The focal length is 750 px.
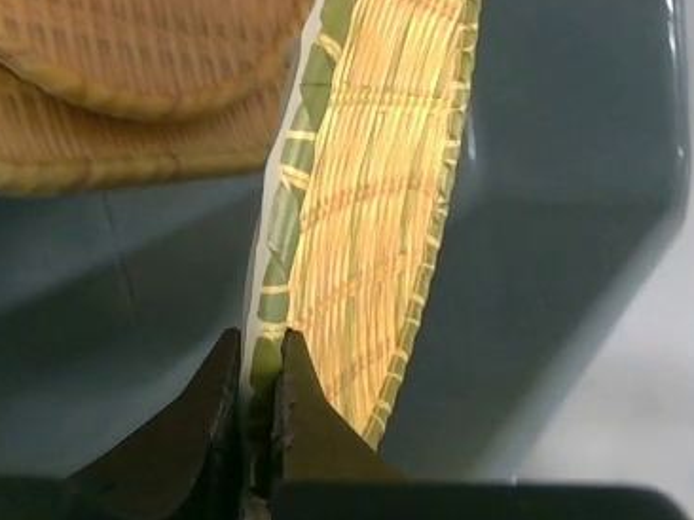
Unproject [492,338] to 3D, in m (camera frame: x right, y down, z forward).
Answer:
(0.067, 0.037, 0.354)

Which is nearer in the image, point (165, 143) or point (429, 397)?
point (165, 143)

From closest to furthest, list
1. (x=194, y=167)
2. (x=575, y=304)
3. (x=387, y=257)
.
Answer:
(x=387, y=257) < (x=194, y=167) < (x=575, y=304)

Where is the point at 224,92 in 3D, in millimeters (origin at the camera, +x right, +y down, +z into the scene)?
(-44, -59, 262)

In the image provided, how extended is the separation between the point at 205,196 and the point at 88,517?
0.308 metres

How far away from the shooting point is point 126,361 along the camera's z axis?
301 millimetres

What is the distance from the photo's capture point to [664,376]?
23.27 inches

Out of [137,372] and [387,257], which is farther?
[137,372]

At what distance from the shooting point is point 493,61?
0.521 m

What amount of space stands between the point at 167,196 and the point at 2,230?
0.080 metres

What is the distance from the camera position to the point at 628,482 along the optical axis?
0.644 metres

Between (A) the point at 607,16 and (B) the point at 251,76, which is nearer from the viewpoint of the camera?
(B) the point at 251,76

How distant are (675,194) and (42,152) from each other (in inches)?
16.17

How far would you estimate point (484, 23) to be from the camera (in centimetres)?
51.5

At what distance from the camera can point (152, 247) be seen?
12.32 inches

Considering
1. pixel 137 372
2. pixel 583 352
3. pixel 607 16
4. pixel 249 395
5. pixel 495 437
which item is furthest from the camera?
pixel 607 16

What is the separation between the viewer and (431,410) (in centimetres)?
30.2

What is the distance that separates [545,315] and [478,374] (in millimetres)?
63

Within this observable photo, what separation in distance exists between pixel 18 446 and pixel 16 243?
0.073 meters

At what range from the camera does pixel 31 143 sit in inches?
8.12

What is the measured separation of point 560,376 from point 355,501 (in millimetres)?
302

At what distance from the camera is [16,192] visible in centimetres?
20.6

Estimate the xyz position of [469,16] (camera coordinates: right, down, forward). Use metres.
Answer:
(0.037, -0.075, 0.232)
